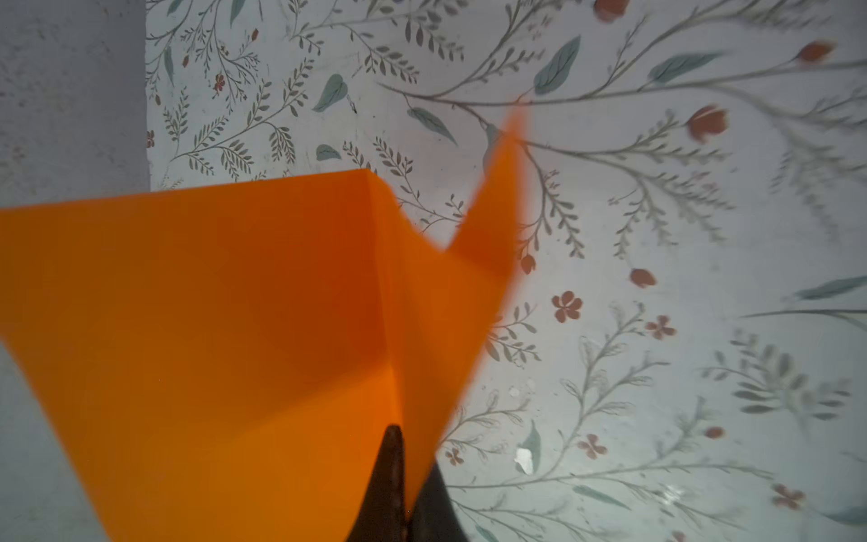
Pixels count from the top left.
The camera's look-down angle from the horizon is 71°.
